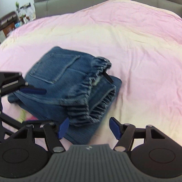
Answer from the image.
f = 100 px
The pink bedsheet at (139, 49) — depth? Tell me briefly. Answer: The pink bedsheet at (139, 49) sits 0.357 m from the camera.
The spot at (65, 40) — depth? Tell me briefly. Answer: The spot at (65, 40) sits 0.446 m from the camera.
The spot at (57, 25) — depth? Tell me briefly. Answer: The spot at (57, 25) sits 0.584 m from the camera.
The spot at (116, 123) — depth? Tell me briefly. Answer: The spot at (116, 123) sits 0.108 m from the camera.
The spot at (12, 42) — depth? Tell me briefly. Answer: The spot at (12, 42) sits 0.612 m from the camera.
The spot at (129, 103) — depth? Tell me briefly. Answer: The spot at (129, 103) sits 0.246 m from the camera.
